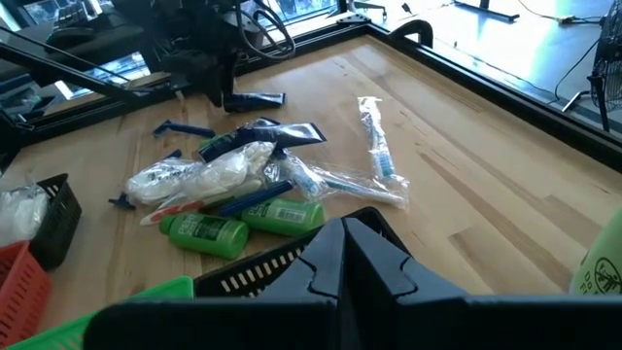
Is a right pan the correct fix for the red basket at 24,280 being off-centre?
No
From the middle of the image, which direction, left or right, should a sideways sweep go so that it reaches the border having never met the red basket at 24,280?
Right
